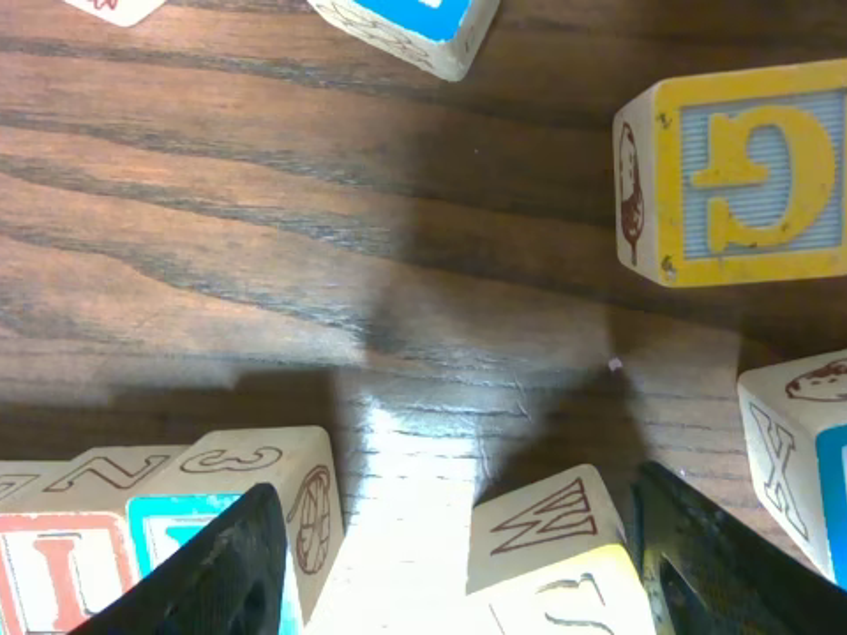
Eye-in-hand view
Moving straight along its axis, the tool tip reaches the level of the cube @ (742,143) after 0.5 inches.
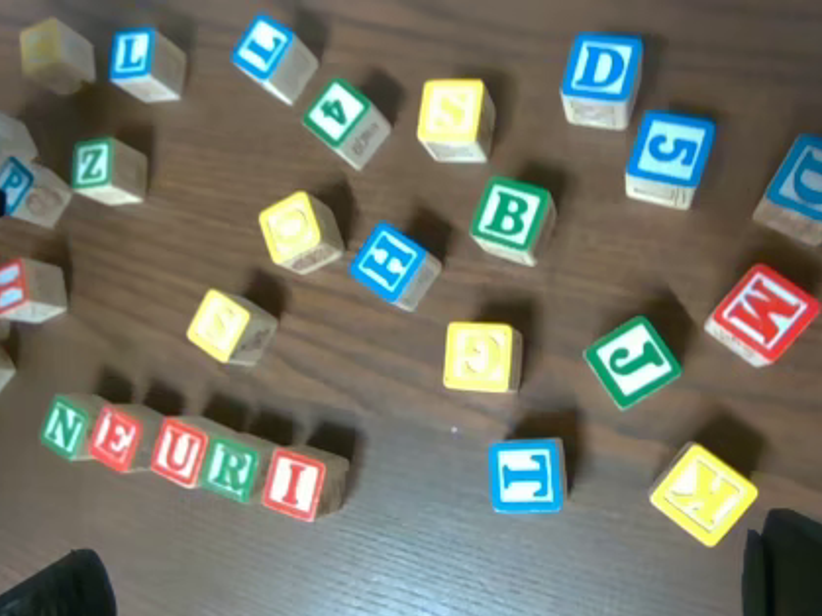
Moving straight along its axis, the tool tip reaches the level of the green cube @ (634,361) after 6.7 inches.
